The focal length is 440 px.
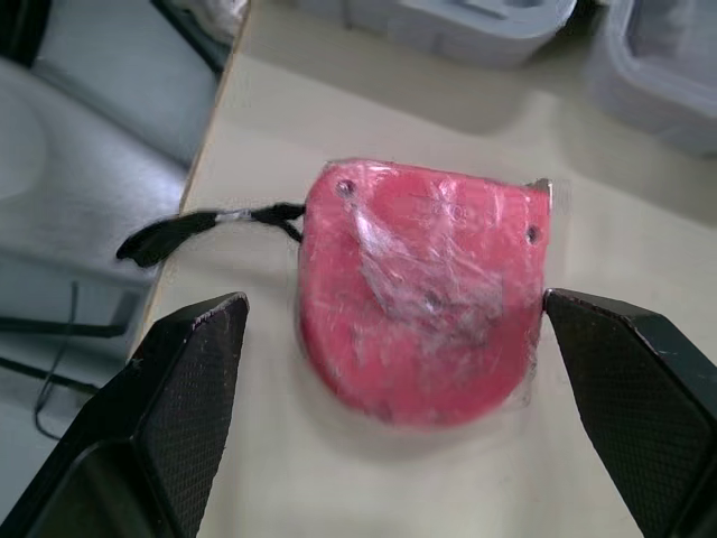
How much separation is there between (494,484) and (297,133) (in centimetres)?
10.0

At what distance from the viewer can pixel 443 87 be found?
0.12 metres

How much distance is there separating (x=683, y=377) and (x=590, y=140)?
0.238 feet

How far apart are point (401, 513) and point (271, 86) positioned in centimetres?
11.2

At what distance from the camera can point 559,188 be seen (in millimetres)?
114

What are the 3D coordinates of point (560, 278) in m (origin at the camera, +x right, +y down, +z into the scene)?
(0.052, 0.003, 0.113)

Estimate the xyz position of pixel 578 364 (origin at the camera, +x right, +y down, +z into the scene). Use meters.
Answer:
(0.045, 0.020, 0.089)

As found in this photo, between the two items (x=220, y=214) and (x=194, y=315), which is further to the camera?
(x=220, y=214)

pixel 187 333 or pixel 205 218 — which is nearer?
pixel 187 333

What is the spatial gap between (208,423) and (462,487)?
6.3 centimetres

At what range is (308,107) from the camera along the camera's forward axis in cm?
11.5

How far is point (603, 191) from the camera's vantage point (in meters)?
0.11

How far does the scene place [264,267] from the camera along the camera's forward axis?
0.11m

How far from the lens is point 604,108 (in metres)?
0.11

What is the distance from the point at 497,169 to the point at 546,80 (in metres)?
0.03

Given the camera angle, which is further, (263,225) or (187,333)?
(263,225)

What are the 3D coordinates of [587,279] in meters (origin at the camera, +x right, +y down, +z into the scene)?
(0.059, 0.003, 0.112)

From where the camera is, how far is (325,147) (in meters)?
0.11

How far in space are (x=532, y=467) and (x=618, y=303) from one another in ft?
0.15

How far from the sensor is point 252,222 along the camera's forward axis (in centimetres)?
11.2

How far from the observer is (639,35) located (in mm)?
106
